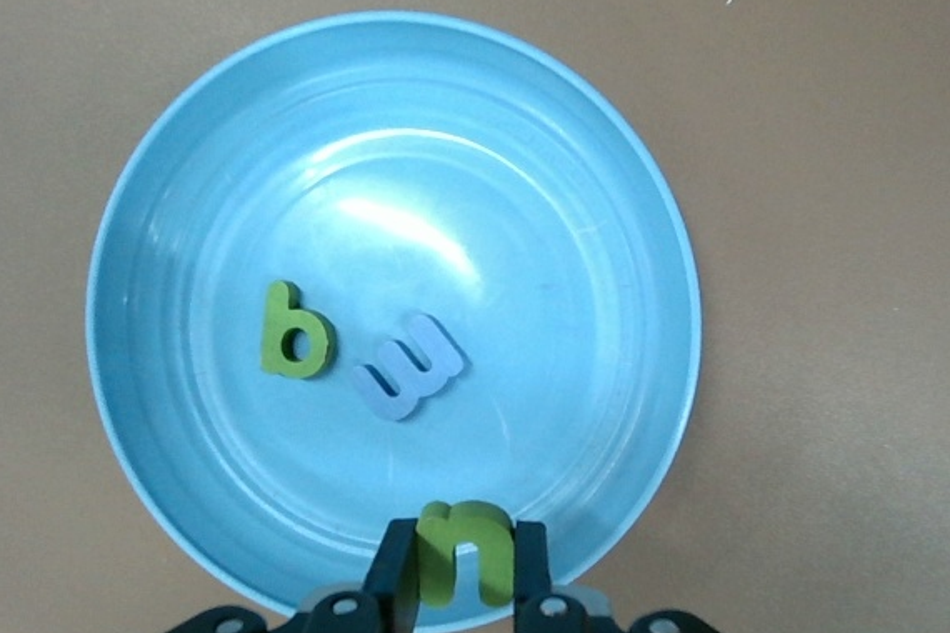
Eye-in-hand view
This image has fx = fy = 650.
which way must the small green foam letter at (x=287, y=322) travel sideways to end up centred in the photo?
right
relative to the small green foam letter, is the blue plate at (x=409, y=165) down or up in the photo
up
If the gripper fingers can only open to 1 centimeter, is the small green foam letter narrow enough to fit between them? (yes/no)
no
